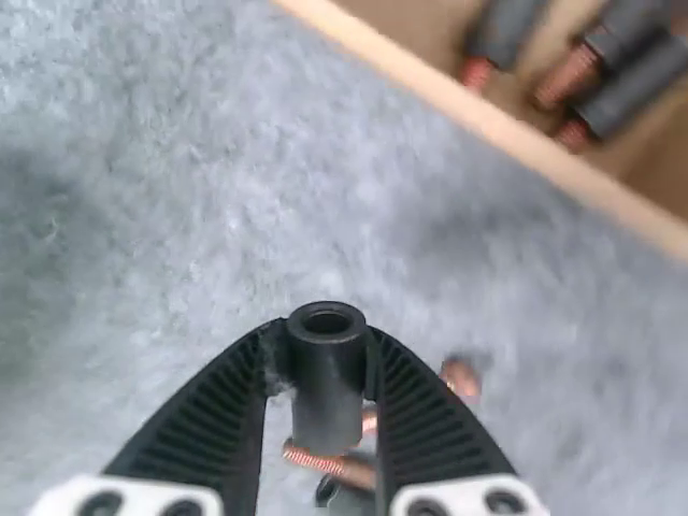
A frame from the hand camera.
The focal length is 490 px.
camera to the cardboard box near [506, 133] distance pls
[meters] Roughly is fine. around 0.11 meters
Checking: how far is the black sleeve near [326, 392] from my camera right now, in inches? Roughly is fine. around 5 inches
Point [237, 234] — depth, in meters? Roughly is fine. around 0.18 meters
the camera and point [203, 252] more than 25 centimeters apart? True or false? false
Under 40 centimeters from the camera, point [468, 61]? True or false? true
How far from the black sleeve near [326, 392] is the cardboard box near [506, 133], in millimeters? around 72 millimeters
